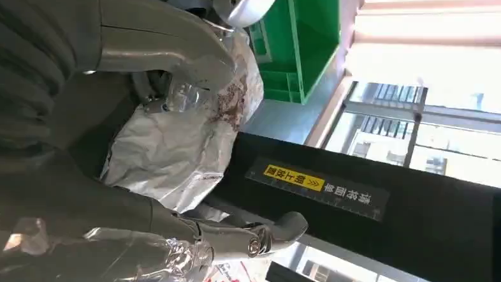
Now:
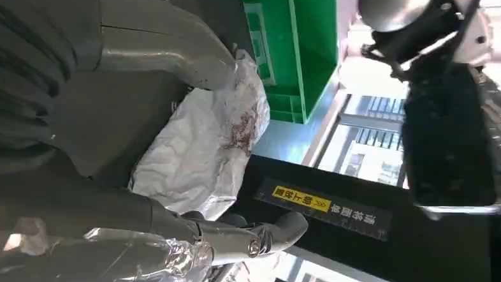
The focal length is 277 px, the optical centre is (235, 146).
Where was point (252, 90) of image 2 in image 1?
[241, 61]
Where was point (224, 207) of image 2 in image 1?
[210, 185]
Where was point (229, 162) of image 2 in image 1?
[215, 136]
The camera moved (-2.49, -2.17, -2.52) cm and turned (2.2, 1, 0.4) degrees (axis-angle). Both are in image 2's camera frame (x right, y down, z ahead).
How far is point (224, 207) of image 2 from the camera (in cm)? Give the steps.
Match in image 1: (210, 185)
Lens distortion: small
Without the rotation = (210, 185) rotated by (-2.2, -1, -0.4) degrees = (205, 196)
Parallax in x = 205 − 224 = -19 px
Pixels from centre = 205 − 235 = -30 px
Depth = (focal length × move right − pixels from centre × move ahead) / parallax = (277 × (-2.49) − (-30) × (-2.52)) / (-19) = (-689.73 − 75.6) / (-19) = -765.33 / (-19) = 40.3 cm
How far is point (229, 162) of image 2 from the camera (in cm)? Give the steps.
Match in image 1: (215, 136)
Lens distortion: small
Without the rotation = (215, 136) rotated by (-2.2, -1, -0.4) degrees = (210, 147)
Parallax in x = 210 − 229 = -19 px
Pixels from centre = 210 − 235 = -25 px
Depth = (focal length × move right − pixels from centre × move ahead) / parallax = (277 × (-2.49) − (-25) × (-2.52)) / (-19) = (-689.73 − 63) / (-19) = -752.73 / (-19) = 39.6 cm
